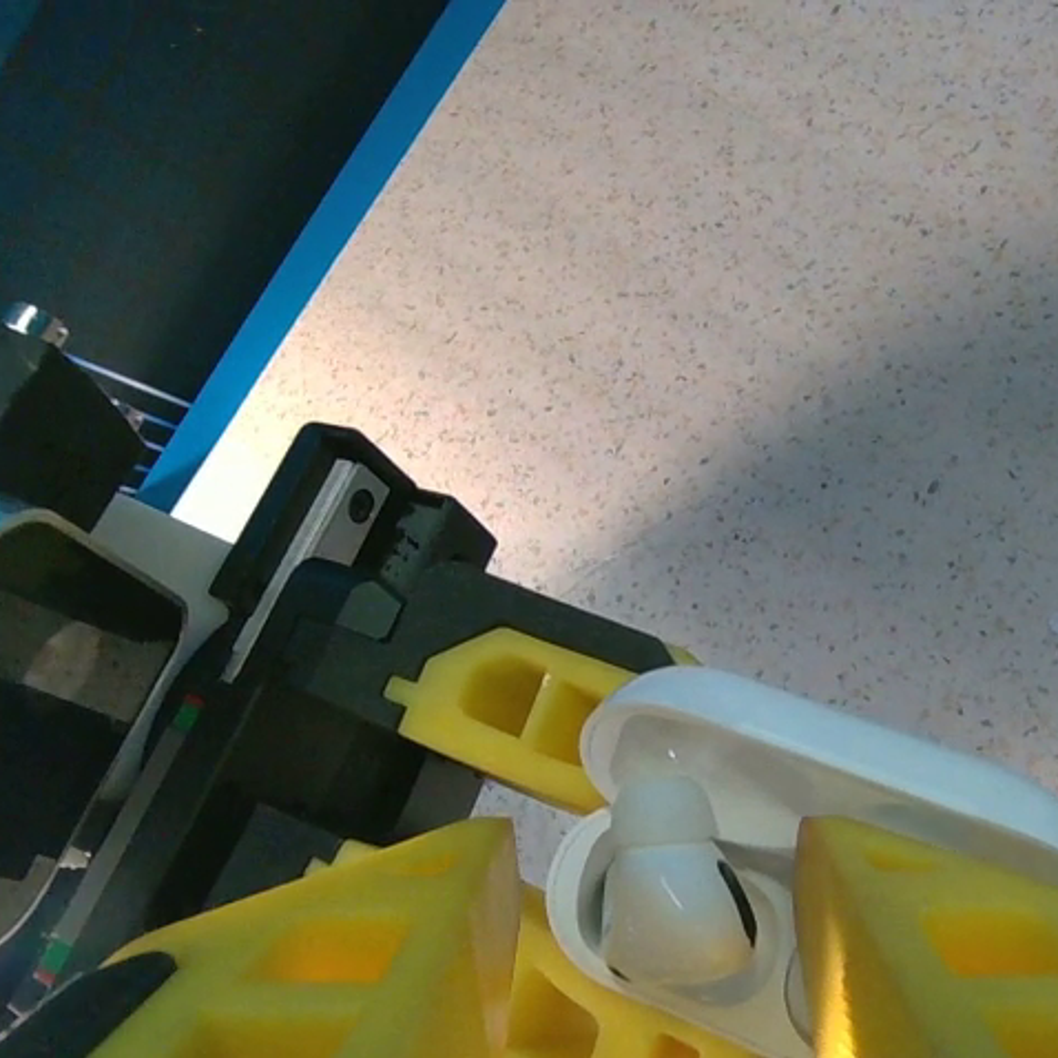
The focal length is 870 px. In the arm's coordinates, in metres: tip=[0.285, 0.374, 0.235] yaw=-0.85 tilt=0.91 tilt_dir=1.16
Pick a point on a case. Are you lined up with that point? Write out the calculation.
Case: pixel (864, 764)
Going straight down, the gripper lands at: (688, 860)
Error right in the picture ≈ 0.023 m
Error up in the picture ≈ 0.009 m
Picture right, in the arm's axes = (cos(yaw), sin(yaw)) = (cos(-0.85), sin(-0.85)) = (0.660, -0.751)
Picture up, in the arm's axes = (-sin(yaw), cos(yaw)) = (0.751, 0.660)
Move = error right × picture right + error up × picture up = 0.023 × (0.660, -0.751) + 0.009 × (0.751, 0.660) = (0.022, -0.011) m
Goal = tip + move = (0.285, 0.374) + (0.022, -0.011) = (0.307, 0.363) m
Distance to move = √(0.022² + (-0.011)²) = 0.025 m
Lined up (within 0.02 m)? 0.025 ≥ 0.02, so no
